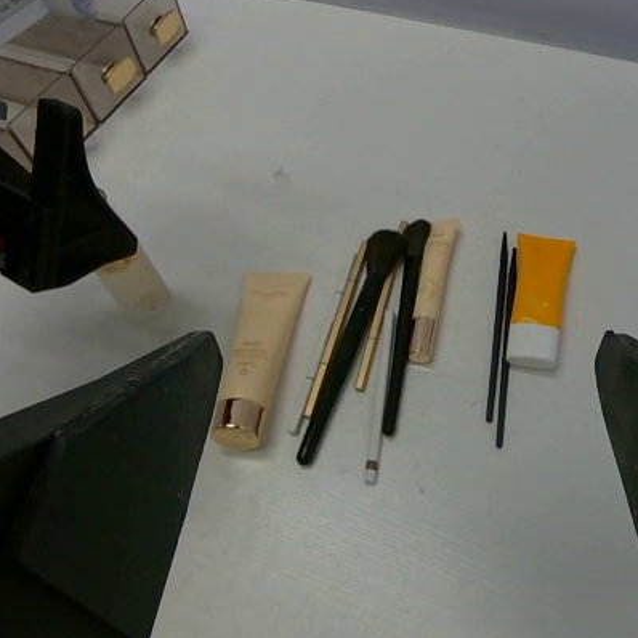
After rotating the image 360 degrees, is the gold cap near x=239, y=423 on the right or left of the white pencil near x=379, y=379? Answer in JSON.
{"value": "left"}
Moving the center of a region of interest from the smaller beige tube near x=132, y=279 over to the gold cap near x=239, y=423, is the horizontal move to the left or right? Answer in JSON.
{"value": "right"}
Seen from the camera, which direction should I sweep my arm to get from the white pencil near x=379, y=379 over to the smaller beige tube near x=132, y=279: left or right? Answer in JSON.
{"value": "left"}
